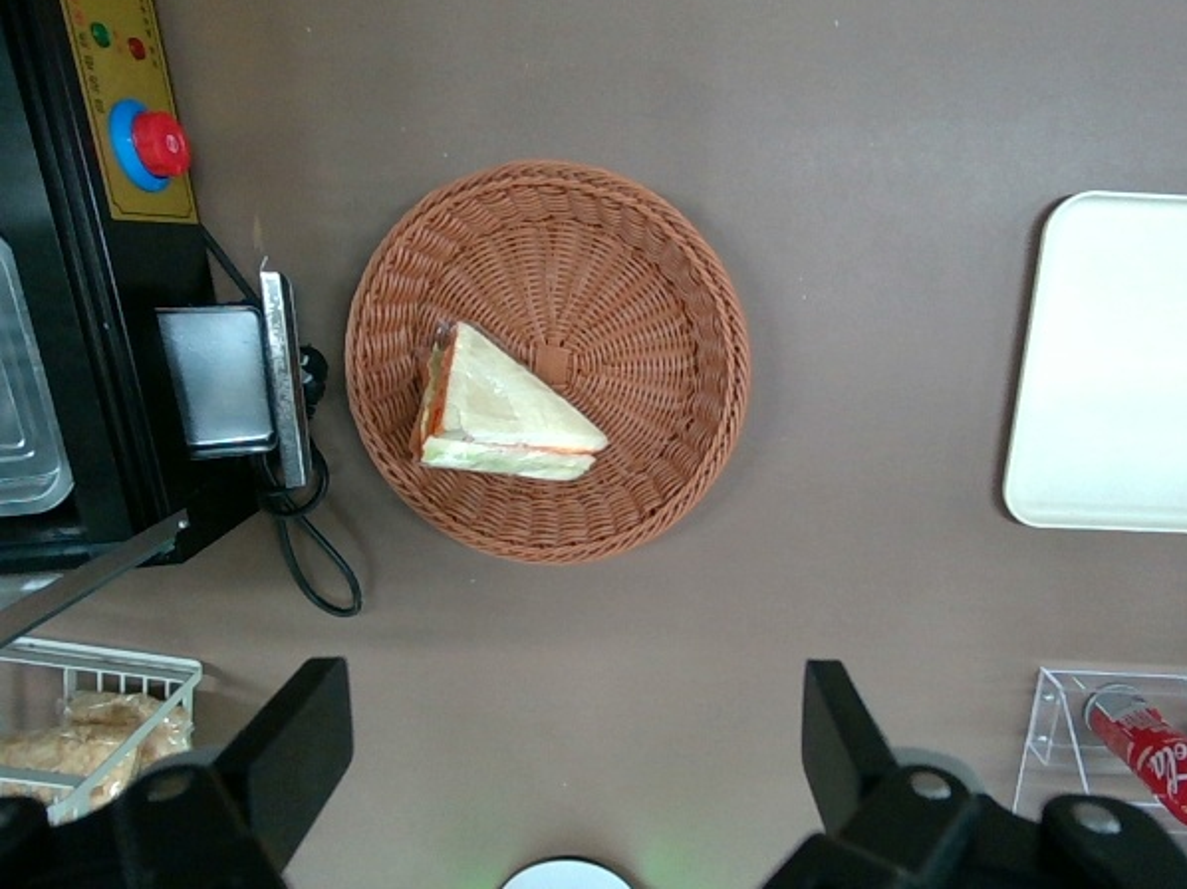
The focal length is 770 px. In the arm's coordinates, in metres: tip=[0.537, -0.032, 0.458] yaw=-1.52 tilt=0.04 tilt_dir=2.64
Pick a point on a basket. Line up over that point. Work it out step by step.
Basket: at (592, 282)
Where the gripper would land: (632, 379)
Error right in the picture ≈ -0.028 m
Error up in the picture ≈ 0.075 m
Picture right, in the arm's axes = (cos(yaw), sin(yaw)) = (cos(-1.52), sin(-1.52)) = (0.051, -0.999)
Picture up, in the arm's axes = (-sin(yaw), cos(yaw)) = (0.999, 0.051)
Move = error right × picture right + error up × picture up = -0.028 × (0.051, -0.999) + 0.075 × (0.999, 0.051) = (0.073, 0.032) m
Goal = tip + move = (0.537, -0.032) + (0.073, 0.032) = (0.610, 0.000) m
Distance to move = √(0.073² + 0.032²) = 0.080 m
Lined up to begin with (within 0.02 m)? 0.080 ≥ 0.02, so no
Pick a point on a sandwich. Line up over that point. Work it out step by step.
Sandwich: at (491, 417)
Where the gripper would land: (632, 379)
Error right in the picture ≈ -0.093 m
Error up in the picture ≈ -0.013 m
Picture right, in the arm's axes = (cos(yaw), sin(yaw)) = (cos(-1.52), sin(-1.52)) = (0.051, -0.999)
Picture up, in the arm's axes = (-sin(yaw), cos(yaw)) = (0.999, 0.051)
Move = error right × picture right + error up × picture up = -0.093 × (0.051, -0.999) + (-0.013) × (0.999, 0.051) = (-0.018, 0.092) m
Goal = tip + move = (0.537, -0.032) + (-0.018, 0.092) = (0.519, 0.060) m
Distance to move = √((-0.018)² + 0.092²) = 0.094 m
Lined up to begin with (within 0.02 m)? 0.094 ≥ 0.02, so no
